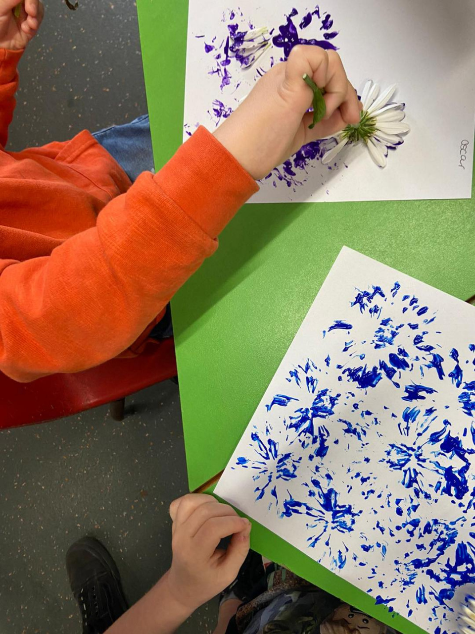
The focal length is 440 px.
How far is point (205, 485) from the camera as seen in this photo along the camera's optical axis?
1.66ft

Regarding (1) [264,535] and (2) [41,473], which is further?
(2) [41,473]

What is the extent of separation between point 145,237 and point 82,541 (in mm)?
869

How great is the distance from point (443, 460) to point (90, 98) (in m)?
1.04

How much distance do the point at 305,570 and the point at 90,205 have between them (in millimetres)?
512

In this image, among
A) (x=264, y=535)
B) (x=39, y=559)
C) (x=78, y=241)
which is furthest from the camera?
(x=39, y=559)

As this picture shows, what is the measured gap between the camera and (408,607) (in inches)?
19.1

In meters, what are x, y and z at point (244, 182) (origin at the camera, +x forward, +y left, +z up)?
(0.41, -0.01, 0.13)

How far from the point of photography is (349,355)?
466mm

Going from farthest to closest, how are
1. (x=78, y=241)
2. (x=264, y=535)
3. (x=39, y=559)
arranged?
(x=39, y=559)
(x=264, y=535)
(x=78, y=241)

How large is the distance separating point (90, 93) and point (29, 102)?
164 millimetres

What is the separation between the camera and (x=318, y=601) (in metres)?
0.68

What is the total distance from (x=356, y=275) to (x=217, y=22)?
1.05ft

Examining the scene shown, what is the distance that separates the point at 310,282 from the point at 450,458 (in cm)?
24

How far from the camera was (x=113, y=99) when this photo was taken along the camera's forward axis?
1.02 meters

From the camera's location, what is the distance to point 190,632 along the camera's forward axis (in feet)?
3.00

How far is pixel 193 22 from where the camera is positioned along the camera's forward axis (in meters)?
0.49

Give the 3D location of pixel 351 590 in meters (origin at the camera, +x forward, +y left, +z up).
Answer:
(0.50, -0.13, -0.31)

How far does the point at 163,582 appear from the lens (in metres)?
0.57

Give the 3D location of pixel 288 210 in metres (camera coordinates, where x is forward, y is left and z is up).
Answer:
(0.48, -0.06, 0.12)

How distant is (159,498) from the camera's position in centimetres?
99

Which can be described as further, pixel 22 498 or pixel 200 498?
pixel 22 498

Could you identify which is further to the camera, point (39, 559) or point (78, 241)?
point (39, 559)
